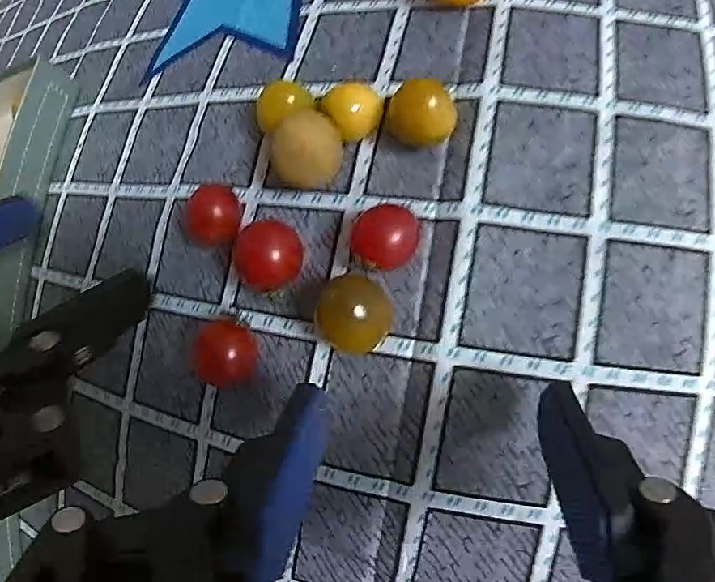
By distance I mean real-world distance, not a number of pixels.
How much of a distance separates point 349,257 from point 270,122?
54 millimetres

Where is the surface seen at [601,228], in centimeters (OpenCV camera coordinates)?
(7.2, -1.8, 13.4)

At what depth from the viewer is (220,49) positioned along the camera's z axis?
198 millimetres

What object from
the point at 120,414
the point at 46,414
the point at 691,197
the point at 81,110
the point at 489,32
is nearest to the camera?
the point at 46,414

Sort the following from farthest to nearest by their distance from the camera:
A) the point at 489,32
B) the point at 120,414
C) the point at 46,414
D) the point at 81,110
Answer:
the point at 81,110 > the point at 120,414 > the point at 489,32 > the point at 46,414

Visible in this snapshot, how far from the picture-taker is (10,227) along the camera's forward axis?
166 mm

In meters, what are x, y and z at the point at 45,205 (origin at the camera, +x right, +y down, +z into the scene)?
(-0.164, -0.041, 0.220)

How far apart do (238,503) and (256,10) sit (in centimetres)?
20.1

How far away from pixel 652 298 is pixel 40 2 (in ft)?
1.461

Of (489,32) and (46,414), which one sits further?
(489,32)

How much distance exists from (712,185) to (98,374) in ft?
0.782

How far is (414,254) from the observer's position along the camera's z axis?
5.97 inches

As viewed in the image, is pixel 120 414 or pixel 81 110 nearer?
pixel 120 414

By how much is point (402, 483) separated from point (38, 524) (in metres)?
0.191

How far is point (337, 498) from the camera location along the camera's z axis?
14.6 cm

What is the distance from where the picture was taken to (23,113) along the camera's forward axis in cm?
19.6

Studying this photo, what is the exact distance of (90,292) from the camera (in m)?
0.136

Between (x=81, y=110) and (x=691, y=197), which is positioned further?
(x=81, y=110)

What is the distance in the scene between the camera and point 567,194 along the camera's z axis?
0.458 ft

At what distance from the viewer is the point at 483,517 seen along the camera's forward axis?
0.131 metres

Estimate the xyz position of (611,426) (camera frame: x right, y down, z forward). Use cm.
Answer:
(7.0, 3.9, 12.4)

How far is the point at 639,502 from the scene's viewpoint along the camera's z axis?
0.068 m
